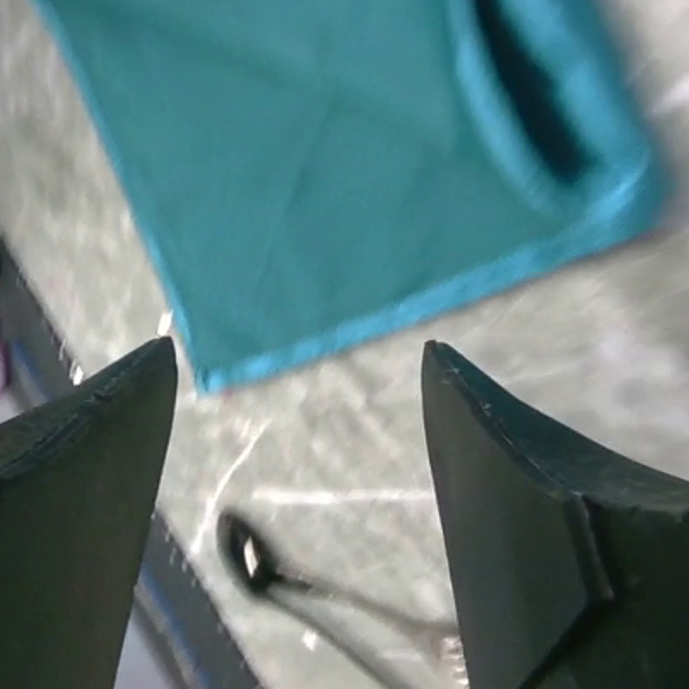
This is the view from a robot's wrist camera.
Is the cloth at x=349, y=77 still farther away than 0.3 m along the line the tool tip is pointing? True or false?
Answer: False.
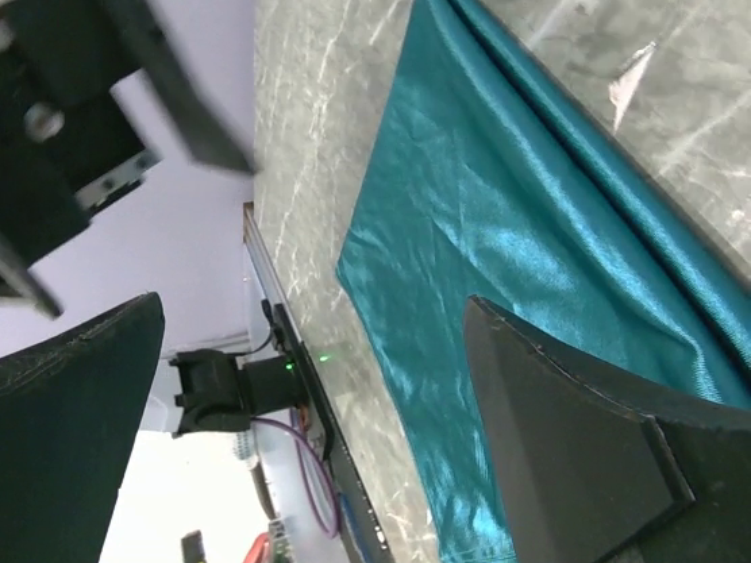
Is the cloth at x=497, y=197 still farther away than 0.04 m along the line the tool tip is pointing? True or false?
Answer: True.
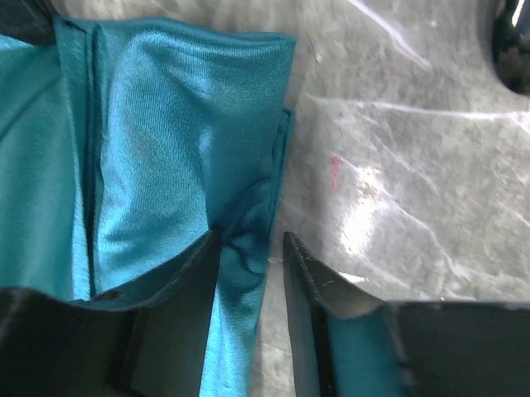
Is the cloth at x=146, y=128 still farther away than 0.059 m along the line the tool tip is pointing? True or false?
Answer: False.
